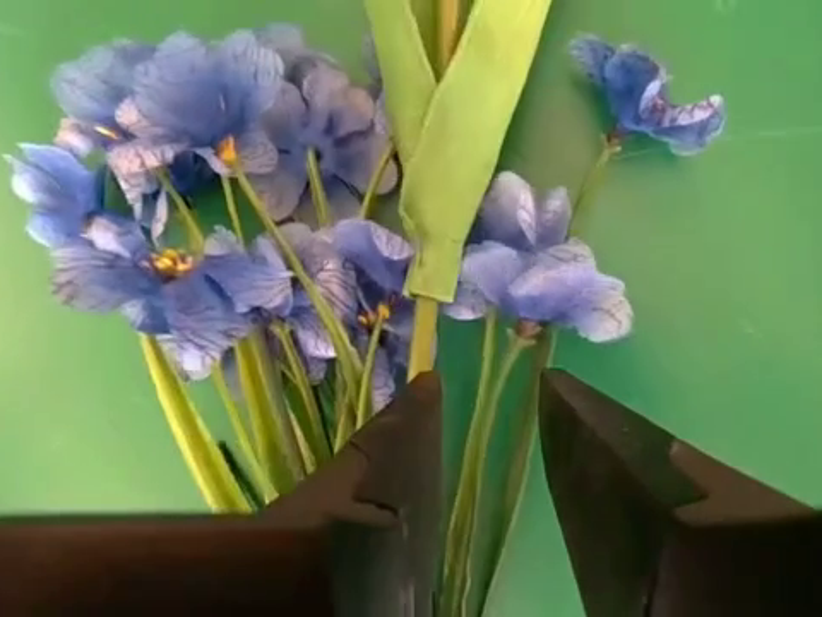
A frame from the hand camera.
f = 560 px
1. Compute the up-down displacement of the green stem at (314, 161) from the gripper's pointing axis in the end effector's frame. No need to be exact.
4cm up
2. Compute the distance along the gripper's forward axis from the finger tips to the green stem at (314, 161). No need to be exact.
approx. 3cm
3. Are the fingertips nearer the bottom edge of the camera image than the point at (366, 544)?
no
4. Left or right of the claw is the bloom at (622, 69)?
right
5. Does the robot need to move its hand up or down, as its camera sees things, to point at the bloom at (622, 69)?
up
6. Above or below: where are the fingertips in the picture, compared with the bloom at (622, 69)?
below
